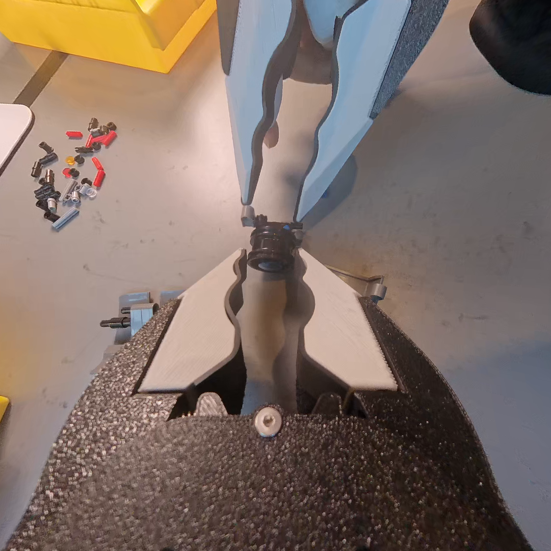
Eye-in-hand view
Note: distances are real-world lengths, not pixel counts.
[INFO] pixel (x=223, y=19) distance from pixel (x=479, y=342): 21.2 centimeters
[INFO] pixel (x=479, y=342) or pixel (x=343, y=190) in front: Pixel (x=479, y=342)
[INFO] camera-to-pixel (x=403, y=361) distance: 7.0 centimeters
